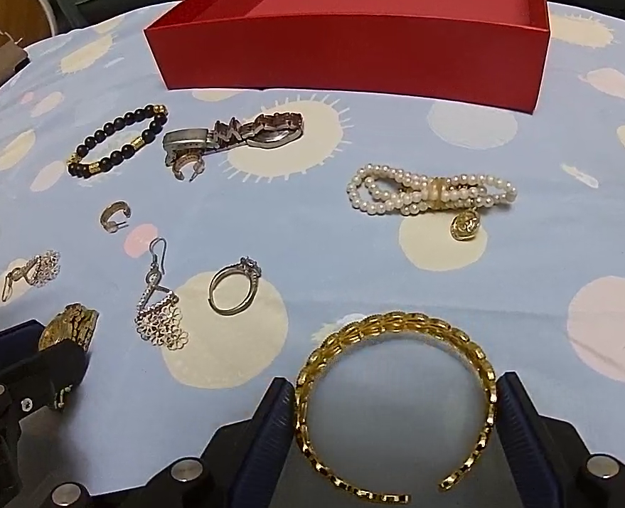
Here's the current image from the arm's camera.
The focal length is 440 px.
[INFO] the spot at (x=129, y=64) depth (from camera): 33.2 centimetres
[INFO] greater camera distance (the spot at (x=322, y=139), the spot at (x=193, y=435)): the spot at (x=322, y=139)
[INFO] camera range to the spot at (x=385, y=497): 11.0 centimetres
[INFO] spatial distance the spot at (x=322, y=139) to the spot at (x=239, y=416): 13.7 centimetres
